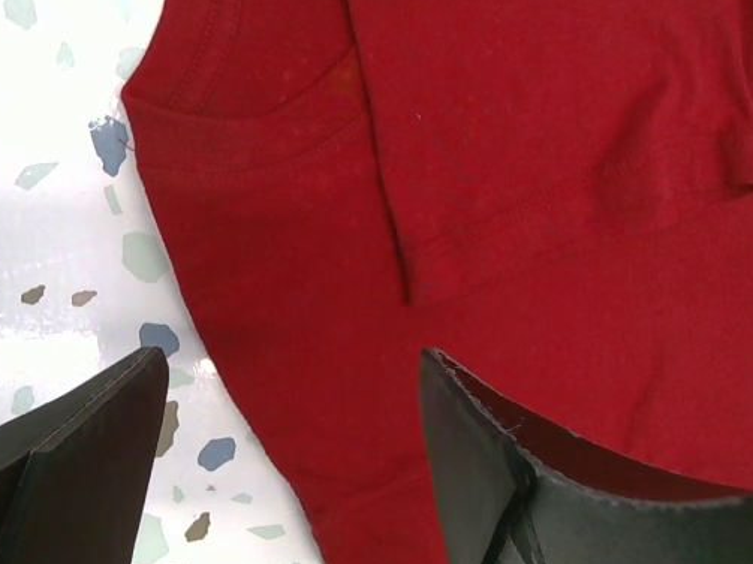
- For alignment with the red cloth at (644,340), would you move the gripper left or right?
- right
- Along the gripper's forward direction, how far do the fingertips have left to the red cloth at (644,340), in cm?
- 7.2 centimetres
